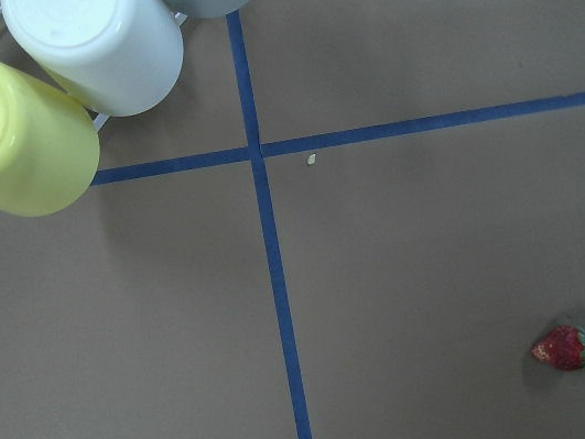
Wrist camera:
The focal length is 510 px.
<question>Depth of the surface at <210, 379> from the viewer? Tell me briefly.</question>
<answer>The camera is separated from the surface at <210, 379> by 14.3 inches.</answer>
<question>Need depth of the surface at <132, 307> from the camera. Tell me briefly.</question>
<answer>Relative to the camera, the surface at <132, 307> sits at a depth of 14.2 inches.</answer>
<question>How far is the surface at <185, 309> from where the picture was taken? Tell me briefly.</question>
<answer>From the viewpoint of this photo, the surface at <185, 309> is 14.3 inches away.</answer>
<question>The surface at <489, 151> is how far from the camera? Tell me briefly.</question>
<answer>The surface at <489, 151> appears at a camera distance of 15.1 inches.</answer>
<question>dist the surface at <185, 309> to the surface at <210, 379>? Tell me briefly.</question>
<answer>As the crow flies, the surface at <185, 309> to the surface at <210, 379> is 2.1 inches.</answer>
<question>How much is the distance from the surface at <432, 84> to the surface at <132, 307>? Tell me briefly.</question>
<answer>A string stretched from the surface at <432, 84> to the surface at <132, 307> would measure 10.7 inches.</answer>
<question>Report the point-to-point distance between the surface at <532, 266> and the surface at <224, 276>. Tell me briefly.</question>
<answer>Straight-line distance, the surface at <532, 266> to the surface at <224, 276>: 8.9 inches.</answer>
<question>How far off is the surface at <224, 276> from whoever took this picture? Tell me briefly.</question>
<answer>From where the picture was taken, the surface at <224, 276> is about 14.4 inches away.</answer>
